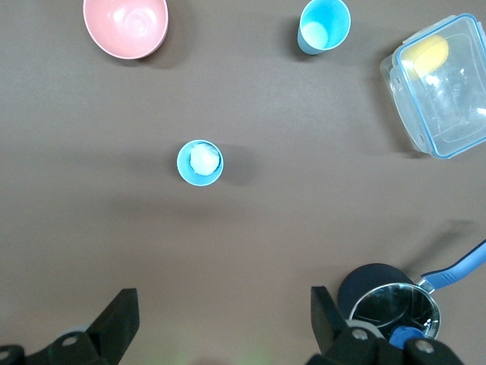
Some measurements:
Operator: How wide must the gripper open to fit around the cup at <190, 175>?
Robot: around 3.3 in
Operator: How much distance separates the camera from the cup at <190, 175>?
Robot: around 21.4 in
